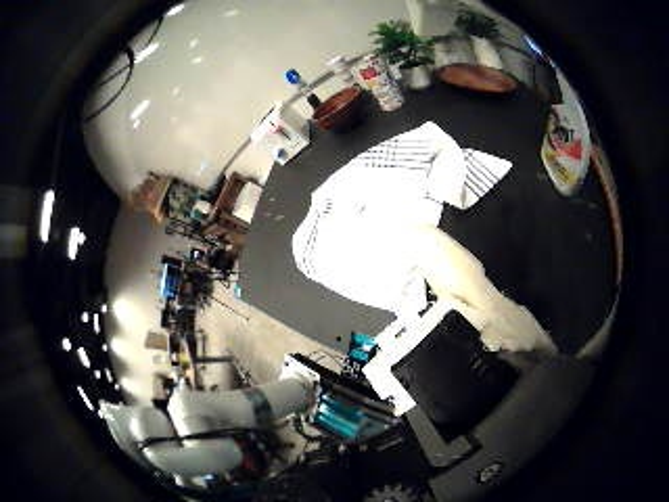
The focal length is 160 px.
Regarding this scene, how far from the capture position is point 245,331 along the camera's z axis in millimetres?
1789

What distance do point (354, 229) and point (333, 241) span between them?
4.7 cm

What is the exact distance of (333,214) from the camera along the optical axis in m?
0.317

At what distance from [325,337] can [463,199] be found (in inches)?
13.01

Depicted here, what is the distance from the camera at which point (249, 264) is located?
0.531 metres

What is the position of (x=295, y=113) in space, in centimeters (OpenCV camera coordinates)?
(-16.5, -59.3, 55.8)

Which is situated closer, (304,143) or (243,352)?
(304,143)

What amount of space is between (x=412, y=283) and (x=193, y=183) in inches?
90.53

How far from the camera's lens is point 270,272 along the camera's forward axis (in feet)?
1.424

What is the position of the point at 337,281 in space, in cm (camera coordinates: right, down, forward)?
(0.8, 6.0, 27.5)

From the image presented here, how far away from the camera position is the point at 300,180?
1.607 ft

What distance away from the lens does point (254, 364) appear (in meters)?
1.521

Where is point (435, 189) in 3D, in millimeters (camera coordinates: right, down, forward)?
(154, -87, 203)

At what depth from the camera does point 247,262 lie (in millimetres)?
547

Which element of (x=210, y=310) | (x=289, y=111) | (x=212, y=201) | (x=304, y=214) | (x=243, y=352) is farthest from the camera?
(x=210, y=310)

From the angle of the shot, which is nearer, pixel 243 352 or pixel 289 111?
pixel 289 111

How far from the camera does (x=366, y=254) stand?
0.255 m

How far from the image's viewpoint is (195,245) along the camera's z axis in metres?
3.494

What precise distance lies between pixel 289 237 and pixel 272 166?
1.642 ft

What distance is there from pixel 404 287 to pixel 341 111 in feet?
1.477

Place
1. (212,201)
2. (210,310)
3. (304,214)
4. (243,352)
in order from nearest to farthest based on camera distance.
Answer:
(304,214)
(212,201)
(243,352)
(210,310)

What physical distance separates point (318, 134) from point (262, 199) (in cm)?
35.9
